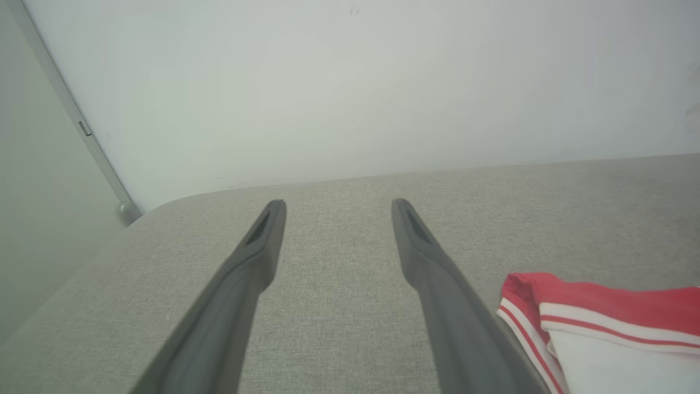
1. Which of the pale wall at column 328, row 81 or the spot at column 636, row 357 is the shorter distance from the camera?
The spot at column 636, row 357, I think.
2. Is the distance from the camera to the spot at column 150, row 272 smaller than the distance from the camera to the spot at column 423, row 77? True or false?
True
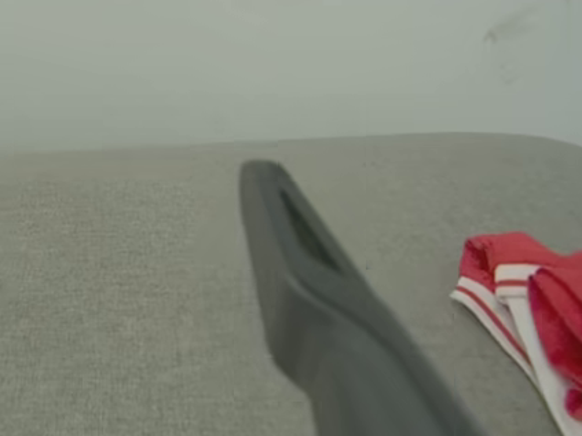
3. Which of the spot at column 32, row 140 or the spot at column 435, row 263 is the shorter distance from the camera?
The spot at column 435, row 263, I think.
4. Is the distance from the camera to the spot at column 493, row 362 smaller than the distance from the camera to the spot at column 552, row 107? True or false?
True
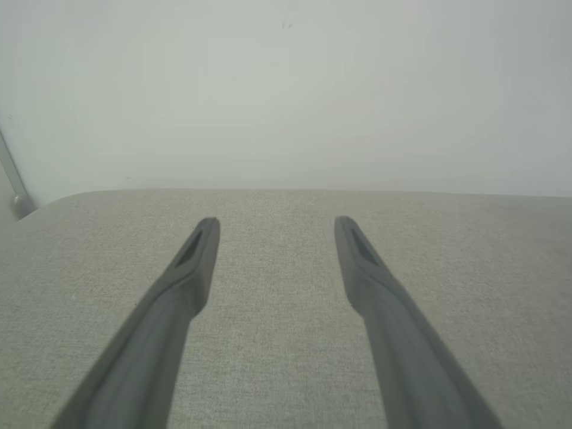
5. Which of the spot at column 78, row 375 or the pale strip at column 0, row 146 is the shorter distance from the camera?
The spot at column 78, row 375, I think.
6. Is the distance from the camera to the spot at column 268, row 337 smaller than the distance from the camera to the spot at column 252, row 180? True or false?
True
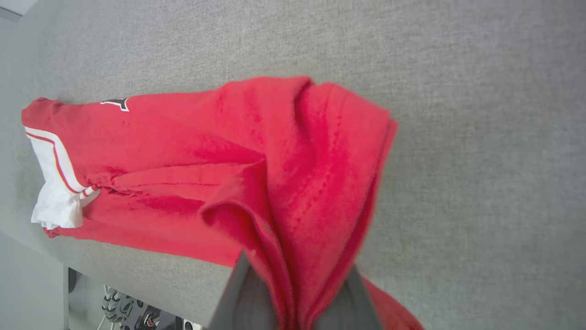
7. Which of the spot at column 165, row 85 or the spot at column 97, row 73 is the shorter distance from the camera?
The spot at column 165, row 85, I think.
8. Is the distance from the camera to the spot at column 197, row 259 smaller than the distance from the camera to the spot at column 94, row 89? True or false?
True
